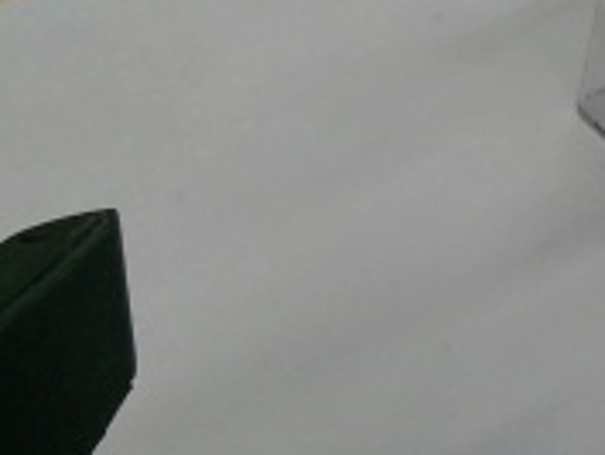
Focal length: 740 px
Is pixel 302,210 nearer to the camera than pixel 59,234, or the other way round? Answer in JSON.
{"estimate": "pixel 59,234"}
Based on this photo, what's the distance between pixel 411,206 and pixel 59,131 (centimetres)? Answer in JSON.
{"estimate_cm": 13.5}
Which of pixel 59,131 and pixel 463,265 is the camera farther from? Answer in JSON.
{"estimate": "pixel 59,131"}
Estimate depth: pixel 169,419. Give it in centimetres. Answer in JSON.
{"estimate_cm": 22.2}
